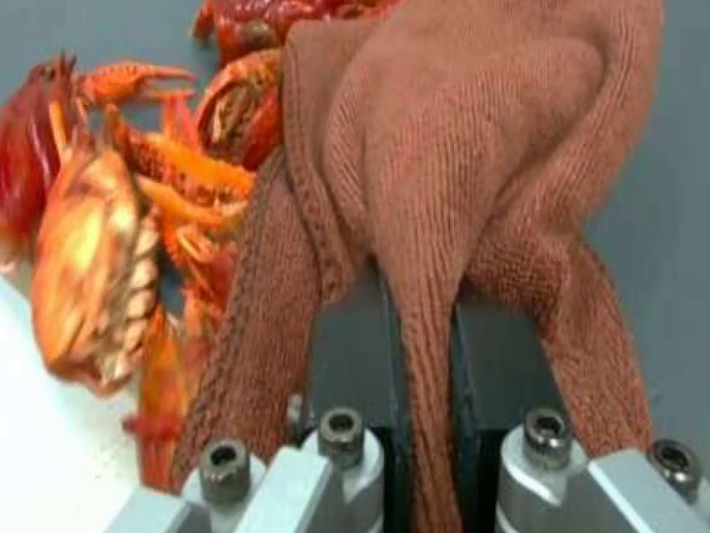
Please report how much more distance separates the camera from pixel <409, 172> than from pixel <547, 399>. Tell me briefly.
Something like 0.035 m.
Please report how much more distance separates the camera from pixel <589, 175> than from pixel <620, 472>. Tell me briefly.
Something like 0.066 m.
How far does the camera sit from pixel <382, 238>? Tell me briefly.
Looks like 0.127 m.
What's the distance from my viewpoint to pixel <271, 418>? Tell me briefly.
It's about 0.126 m away.
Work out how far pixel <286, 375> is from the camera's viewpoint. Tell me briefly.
About 0.131 m from the camera.
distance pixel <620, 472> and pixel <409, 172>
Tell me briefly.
Looks like 0.069 m.
